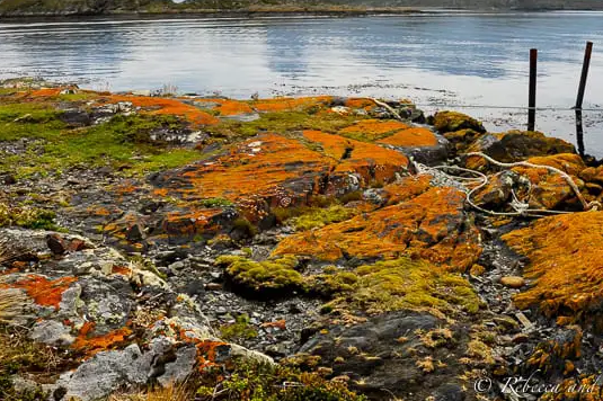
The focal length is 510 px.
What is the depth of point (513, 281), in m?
7.32
